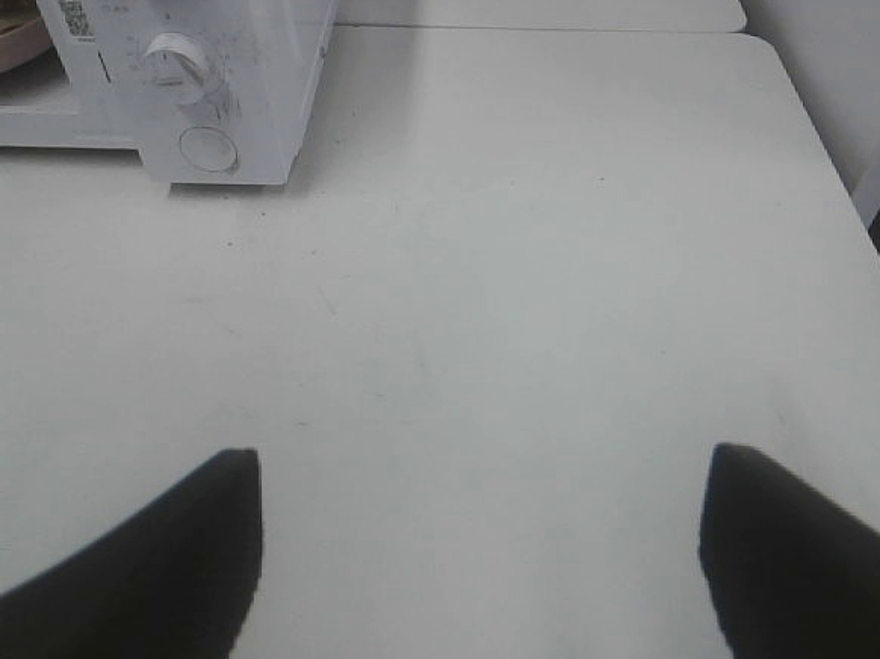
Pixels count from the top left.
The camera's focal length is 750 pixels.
which way to nudge the arm for the round button at pixel (209, 151), left or right
Answer in JSON. -> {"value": "left"}
How far to go forward till I'm level with the microwave at pixel (186, 68) in inches? Answer in JSON. -> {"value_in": 13.9}
For the fingers to point straight at the microwave at pixel (186, 68), how much horizontal and vertical travel is needed in inches? Answer in JSON. Positive means right and down. -> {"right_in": -6.3, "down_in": -1.7}
Estimate the distance between the camera and the round button at pixel (209, 151). [inches] Answer in JSON. -> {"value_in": 19.6}
